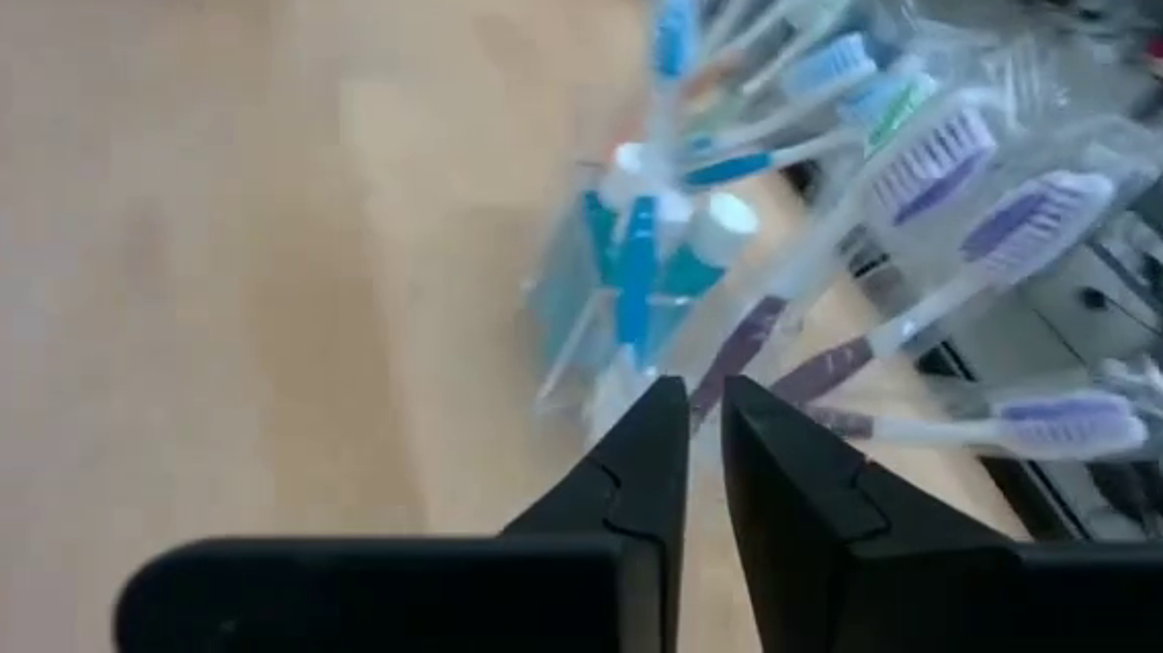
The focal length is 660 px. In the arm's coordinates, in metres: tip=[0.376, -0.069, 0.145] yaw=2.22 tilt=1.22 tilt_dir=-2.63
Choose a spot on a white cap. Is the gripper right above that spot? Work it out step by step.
White cap: at (723, 230)
Where the gripper would land: below the picture
Error right in the picture ≈ 0.041 m
Error up in the picture ≈ 0.126 m
Picture right, in the arm's axes = (cos(yaw), sin(yaw)) = (cos(2.22), sin(2.22)) = (-0.605, 0.797)
Picture up, in the arm's axes = (-sin(yaw), cos(yaw)) = (-0.797, -0.605)
Move = error right × picture right + error up × picture up = 0.041 × (-0.605, 0.797) + 0.126 × (-0.797, -0.605) = (-0.125, -0.044) m
New position = tip + move = (0.376, -0.069) + (-0.125, -0.044) = (0.251, -0.113) m
Length of the move = √((-0.125)² + (-0.044)²) = 0.133 m
Lined up (within 0.02 m)? 0.133 ≥ 0.02, so no
